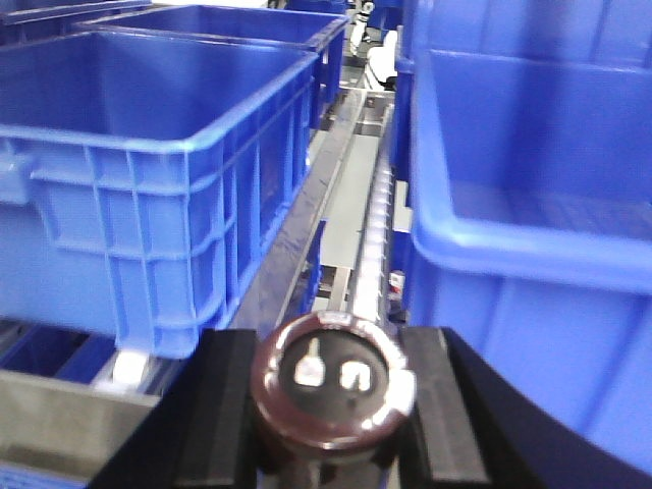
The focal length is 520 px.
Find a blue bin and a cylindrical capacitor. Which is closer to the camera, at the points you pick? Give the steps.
Blue bin: at (153, 153), depth ≈ 29.1 cm
Cylindrical capacitor: at (333, 382), depth ≈ 8.7 cm
Depths: 8.7 < 29.1
Closer to the camera: cylindrical capacitor
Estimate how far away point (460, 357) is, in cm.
9.6
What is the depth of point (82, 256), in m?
0.341
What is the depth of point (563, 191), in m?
0.653
